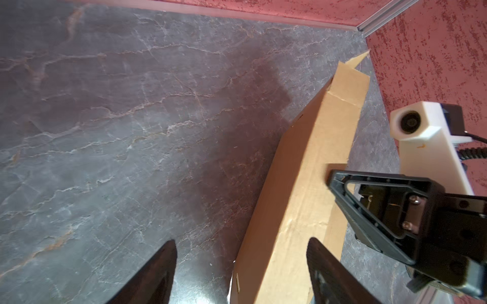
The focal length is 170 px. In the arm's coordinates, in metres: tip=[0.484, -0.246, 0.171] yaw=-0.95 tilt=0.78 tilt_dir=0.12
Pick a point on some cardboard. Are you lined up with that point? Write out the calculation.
Cardboard: at (296, 212)
Spot straight below the gripper: (189, 213)
Offset right in the picture ≈ 0.059 m
Offset up in the picture ≈ 0.012 m
Picture right, in the arm's axes = (cos(yaw), sin(yaw)) = (cos(-0.95), sin(-0.95)) = (0.582, -0.813)
Picture up, in the arm's axes = (-sin(yaw), cos(yaw)) = (0.813, 0.582)
Move = offset right · picture right + offset up · picture up = 0.059 · (0.582, -0.813) + 0.012 · (0.813, 0.582) = (0.044, -0.041) m
Goal = tip + move = (0.484, -0.246) + (0.044, -0.041) = (0.528, -0.287) m
Distance to move = √(0.044² + (-0.041)²) = 0.060 m
Lined up (within 0.02 m)? 0.060 ≥ 0.02, so no
